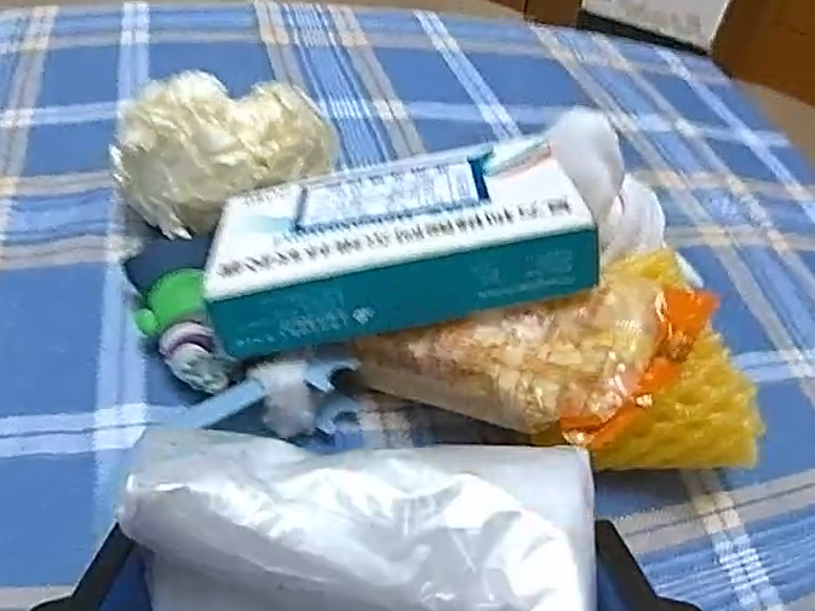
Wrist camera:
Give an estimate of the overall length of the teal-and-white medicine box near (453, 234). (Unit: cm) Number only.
8.7
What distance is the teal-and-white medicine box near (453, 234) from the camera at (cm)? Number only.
16.2
